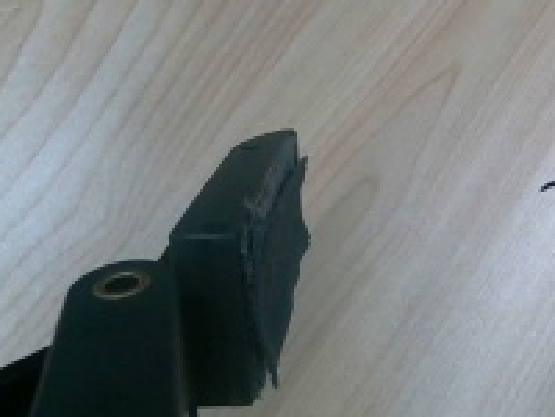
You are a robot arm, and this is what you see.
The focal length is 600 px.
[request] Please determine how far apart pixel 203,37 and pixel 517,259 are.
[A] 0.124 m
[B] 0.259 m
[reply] A
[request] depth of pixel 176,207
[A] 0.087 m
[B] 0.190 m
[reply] B
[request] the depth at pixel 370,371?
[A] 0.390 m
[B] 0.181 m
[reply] B
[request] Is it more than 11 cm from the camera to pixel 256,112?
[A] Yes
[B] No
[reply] A
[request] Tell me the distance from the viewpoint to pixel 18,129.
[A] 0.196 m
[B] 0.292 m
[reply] A
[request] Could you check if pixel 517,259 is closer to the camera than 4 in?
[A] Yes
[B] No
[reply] B
